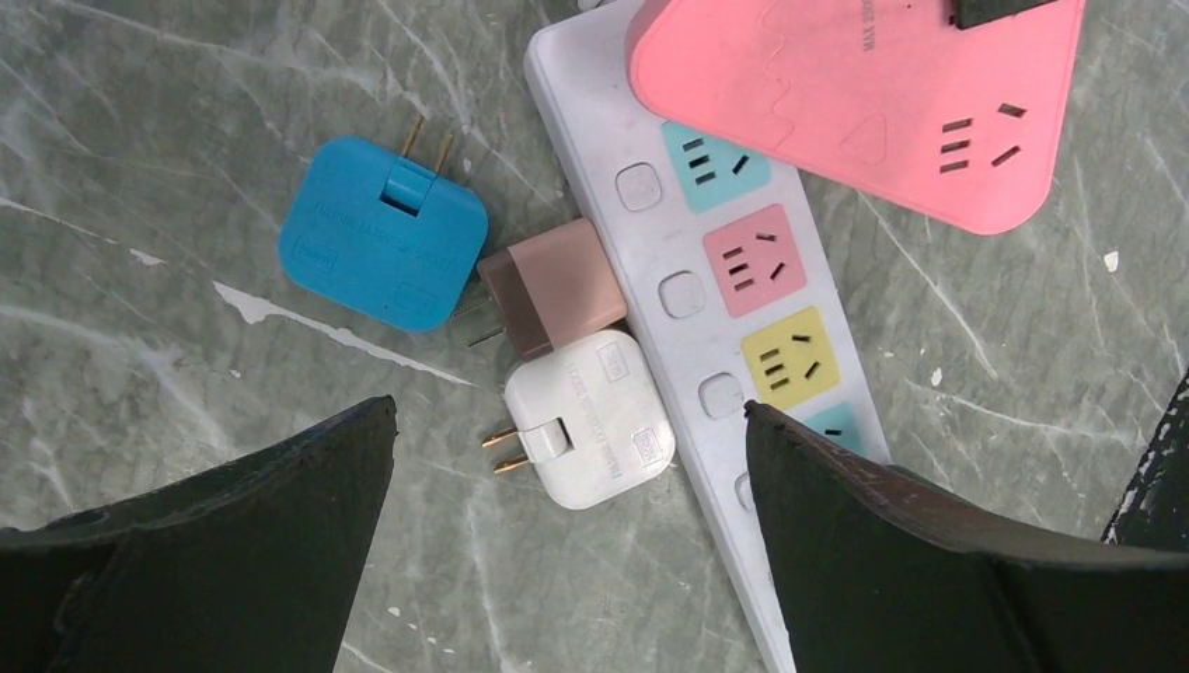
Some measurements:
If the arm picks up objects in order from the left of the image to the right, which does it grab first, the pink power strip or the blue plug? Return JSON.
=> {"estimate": "the blue plug"}
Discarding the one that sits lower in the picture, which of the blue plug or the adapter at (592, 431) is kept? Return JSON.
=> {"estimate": "the blue plug"}
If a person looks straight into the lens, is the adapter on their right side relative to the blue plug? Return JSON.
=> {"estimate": "no"}
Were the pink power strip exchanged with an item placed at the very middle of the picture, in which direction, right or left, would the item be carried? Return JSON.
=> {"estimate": "right"}
